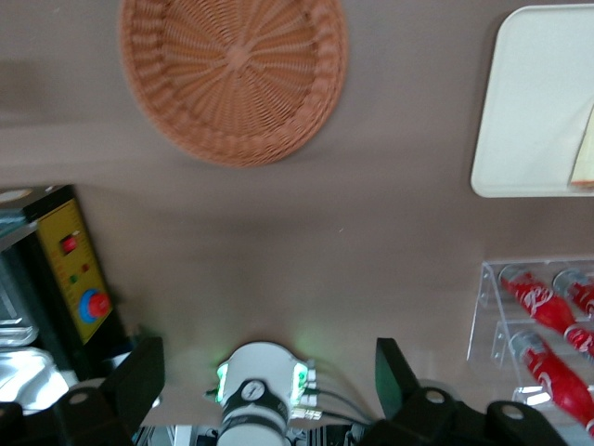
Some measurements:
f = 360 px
Question: Find which of pixel 574,234 and pixel 326,16 lies farther from the camera.
Answer: pixel 574,234

Question: What's the distance between pixel 574,234 and pixel 426,59, in metres? Number only.
Answer: 0.400

Question: How far away does pixel 19,97 sit from the point where this was shot, in metres? Number only.
Answer: 0.547

